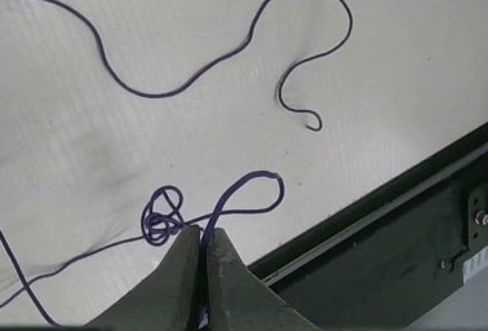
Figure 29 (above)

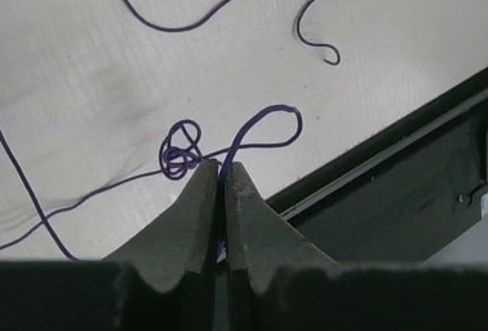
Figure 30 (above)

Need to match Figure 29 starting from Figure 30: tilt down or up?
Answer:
Up
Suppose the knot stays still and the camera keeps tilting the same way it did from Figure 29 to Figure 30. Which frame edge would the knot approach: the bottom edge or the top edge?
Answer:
The top edge
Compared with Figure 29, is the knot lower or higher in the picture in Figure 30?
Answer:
Higher
